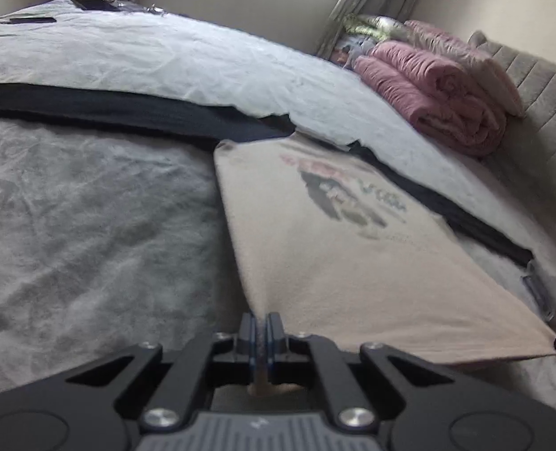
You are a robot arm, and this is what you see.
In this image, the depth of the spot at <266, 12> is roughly two hundred nineteen centimetres.
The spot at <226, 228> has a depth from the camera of thirty-one centimetres.
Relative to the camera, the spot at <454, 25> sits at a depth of one hundred seventy-eight centimetres.
